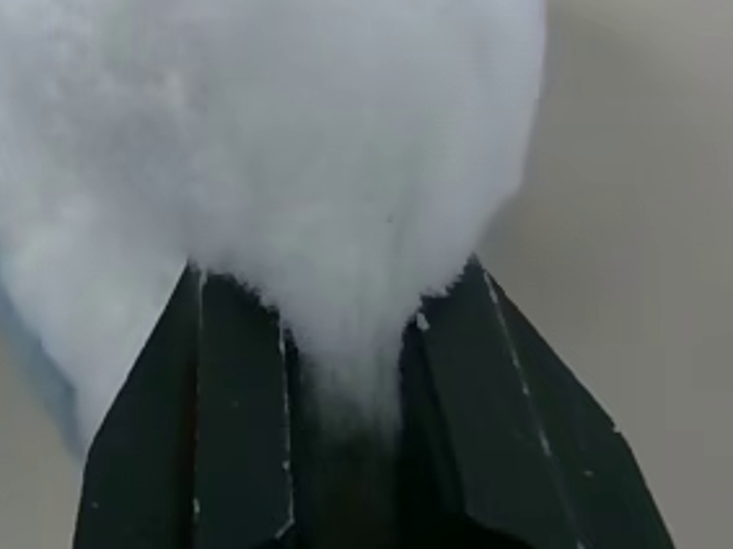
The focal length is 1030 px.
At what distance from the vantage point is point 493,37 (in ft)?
0.263

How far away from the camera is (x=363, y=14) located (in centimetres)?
7.5

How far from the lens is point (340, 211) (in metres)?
0.073

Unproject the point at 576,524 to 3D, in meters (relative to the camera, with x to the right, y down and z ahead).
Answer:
(0.012, 0.015, 0.067)

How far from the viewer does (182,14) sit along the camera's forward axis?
7.6 cm

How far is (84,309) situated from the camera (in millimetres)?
91

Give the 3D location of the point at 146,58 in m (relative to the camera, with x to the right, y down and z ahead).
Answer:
(-0.017, -0.017, 0.076)

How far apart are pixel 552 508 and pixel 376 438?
0.044 feet

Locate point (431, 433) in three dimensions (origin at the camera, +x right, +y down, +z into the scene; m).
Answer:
(0.004, 0.010, 0.069)

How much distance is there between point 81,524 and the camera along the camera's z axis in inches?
2.47

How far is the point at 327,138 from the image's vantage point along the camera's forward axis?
0.073 m

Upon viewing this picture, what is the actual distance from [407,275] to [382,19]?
0.062 feet

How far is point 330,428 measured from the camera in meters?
0.074

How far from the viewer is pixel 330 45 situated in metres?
0.074
